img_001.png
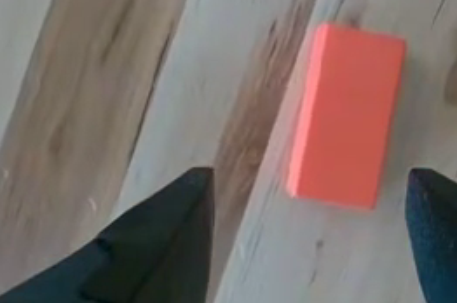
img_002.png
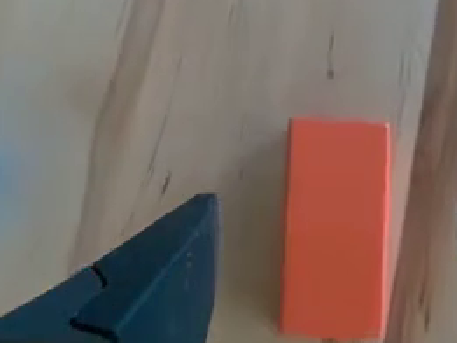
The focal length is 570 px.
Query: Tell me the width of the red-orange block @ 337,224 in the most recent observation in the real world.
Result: Close to 3.0 cm.
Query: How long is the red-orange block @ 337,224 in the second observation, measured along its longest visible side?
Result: That's around 6.1 cm.
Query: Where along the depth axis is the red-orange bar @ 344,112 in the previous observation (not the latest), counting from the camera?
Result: It's about 19.1 cm away.
